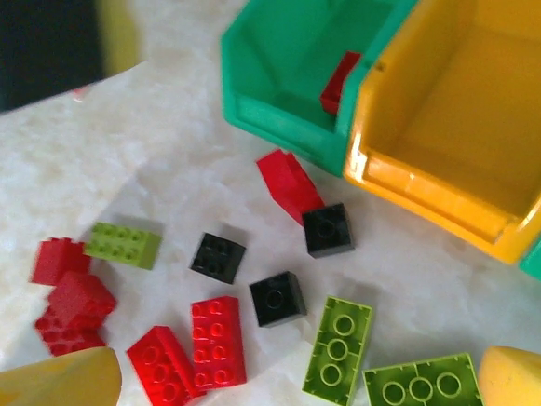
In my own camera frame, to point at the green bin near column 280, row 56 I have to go up.
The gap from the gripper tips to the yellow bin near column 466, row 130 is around 23.7 cm.
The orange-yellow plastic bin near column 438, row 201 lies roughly 16.3 cm from the fingertips.
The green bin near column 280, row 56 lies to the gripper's left.
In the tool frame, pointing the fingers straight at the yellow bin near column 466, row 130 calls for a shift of 12.3 cm to the right and 2.0 cm up.
